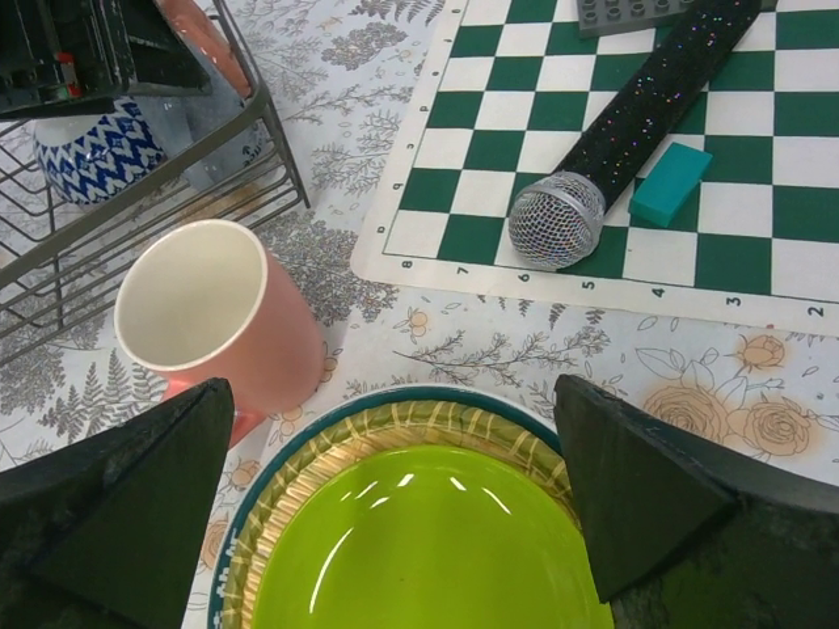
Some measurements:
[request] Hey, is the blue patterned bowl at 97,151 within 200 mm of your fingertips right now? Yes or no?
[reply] No.
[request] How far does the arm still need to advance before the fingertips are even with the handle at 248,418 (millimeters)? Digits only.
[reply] 79
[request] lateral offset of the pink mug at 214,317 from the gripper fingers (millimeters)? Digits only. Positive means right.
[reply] -102
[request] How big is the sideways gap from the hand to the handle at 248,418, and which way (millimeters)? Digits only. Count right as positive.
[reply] -81
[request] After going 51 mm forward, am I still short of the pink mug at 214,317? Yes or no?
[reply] Yes.
